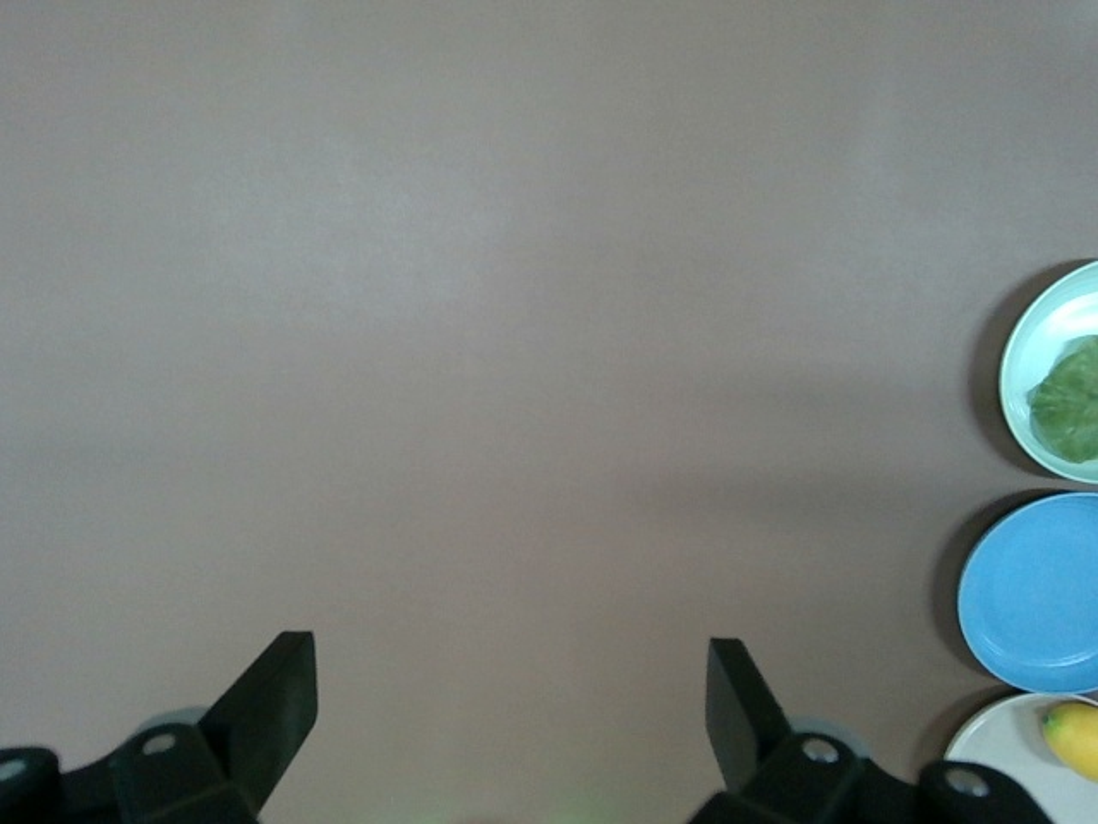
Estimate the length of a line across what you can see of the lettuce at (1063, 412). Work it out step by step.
Physical span ≈ 8.9 cm
Edges: (1063, 356), (1063, 459)
Span in pixels = 459 - 356 = 103 px
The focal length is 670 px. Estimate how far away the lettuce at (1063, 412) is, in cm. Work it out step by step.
Distance = focal length * physical span / span in pixels = 670 * 8.9 / 103 = 57.9 cm
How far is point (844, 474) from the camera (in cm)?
58.3
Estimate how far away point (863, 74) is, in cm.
51.7
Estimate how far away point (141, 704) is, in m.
0.637
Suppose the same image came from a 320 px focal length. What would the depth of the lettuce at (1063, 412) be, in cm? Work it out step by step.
Distance = focal length * physical span / span in pixels = 320 * 8.9 / 103 = 27.7 cm
